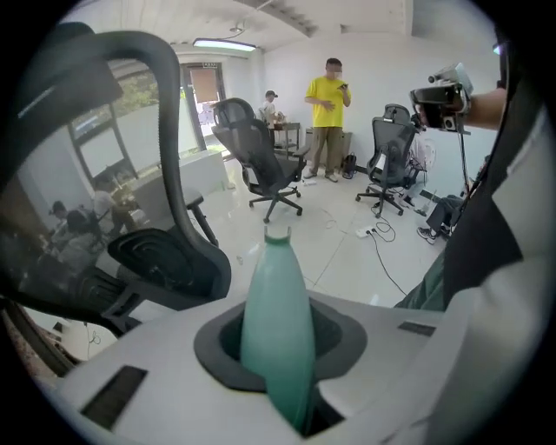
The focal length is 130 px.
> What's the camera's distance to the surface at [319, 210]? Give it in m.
2.05 meters
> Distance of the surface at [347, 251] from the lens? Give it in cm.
145 centimeters
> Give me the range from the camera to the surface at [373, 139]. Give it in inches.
104 inches
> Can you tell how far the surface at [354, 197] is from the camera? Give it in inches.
91 inches
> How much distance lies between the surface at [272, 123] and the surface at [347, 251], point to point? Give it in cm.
376 centimeters
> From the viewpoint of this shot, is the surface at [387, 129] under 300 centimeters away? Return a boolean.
True
